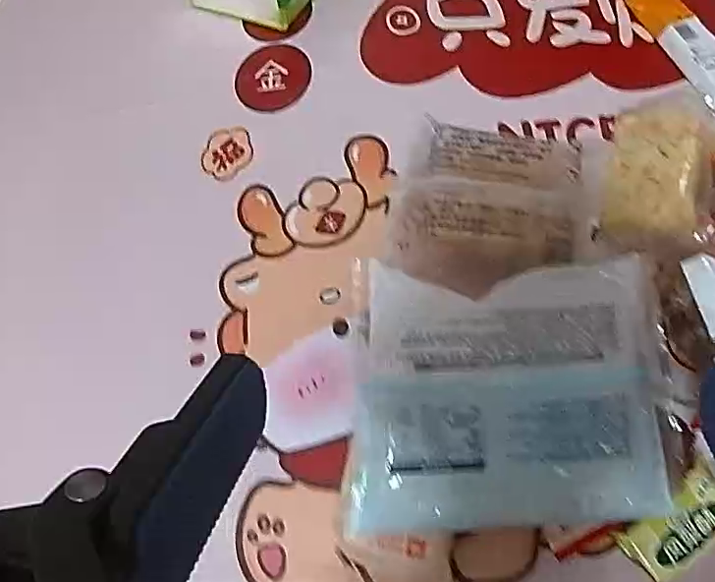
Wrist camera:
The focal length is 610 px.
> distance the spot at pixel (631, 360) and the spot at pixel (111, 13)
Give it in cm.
48.0 centimetres.
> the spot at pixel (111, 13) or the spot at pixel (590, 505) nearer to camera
The spot at pixel (590, 505).
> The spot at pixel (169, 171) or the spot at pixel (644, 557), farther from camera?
The spot at pixel (169, 171).
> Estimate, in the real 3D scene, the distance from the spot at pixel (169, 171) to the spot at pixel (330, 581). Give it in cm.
26.8 centimetres.
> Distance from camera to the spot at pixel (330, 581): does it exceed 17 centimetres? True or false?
True.
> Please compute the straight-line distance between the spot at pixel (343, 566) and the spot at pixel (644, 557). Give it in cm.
15.0 centimetres.
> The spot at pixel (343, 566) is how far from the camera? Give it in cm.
28.9 centimetres.
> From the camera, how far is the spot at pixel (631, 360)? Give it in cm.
26.1 centimetres.
